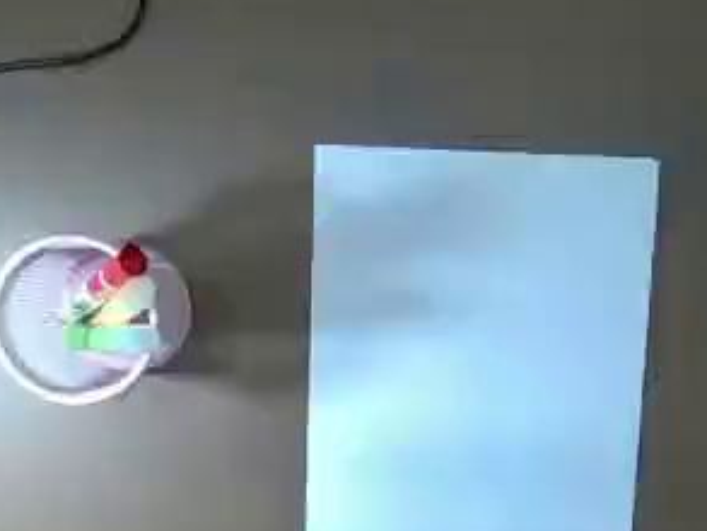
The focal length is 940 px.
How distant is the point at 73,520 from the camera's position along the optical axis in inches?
23.45

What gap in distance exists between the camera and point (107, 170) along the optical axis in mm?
592

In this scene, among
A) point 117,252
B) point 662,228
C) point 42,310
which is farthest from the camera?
point 662,228

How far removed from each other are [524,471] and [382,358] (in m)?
0.117

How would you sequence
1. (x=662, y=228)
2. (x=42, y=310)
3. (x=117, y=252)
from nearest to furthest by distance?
(x=117, y=252) < (x=42, y=310) < (x=662, y=228)

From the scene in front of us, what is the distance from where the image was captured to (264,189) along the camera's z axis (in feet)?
1.928

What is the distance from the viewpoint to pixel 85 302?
1.755 feet

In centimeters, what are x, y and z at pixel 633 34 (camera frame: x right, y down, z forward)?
(17.1, -13.9, 57.6)

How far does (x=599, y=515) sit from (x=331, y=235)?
0.248 meters

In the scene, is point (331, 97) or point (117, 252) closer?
point (117, 252)

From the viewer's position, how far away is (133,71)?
0.590 meters

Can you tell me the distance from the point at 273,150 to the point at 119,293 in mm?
145

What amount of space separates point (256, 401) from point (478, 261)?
0.165m

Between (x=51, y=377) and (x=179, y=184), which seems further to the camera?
(x=179, y=184)

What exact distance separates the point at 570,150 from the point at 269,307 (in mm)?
210

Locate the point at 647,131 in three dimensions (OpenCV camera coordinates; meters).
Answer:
(0.182, -0.082, 0.577)

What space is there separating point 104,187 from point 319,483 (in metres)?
0.227

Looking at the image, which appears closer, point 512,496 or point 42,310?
point 42,310

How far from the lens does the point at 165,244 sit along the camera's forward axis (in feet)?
1.937

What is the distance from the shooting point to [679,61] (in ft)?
1.888

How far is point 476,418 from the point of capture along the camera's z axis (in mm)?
583

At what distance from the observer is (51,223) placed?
59.4 cm

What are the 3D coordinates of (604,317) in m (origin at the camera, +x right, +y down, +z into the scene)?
(0.158, 0.033, 0.579)
